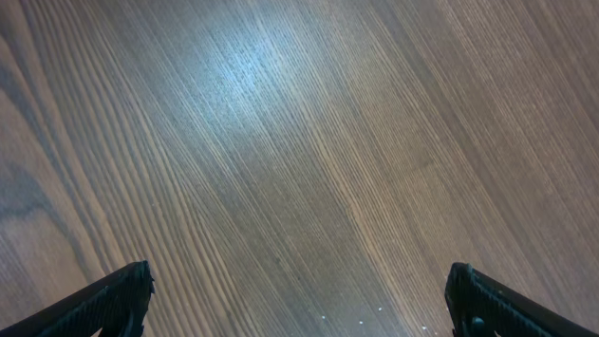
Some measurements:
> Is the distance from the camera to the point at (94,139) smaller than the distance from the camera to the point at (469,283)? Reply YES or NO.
NO
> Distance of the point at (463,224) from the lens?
About 30.7 cm
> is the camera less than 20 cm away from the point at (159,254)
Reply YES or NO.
NO
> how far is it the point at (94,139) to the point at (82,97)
About 4.0 cm
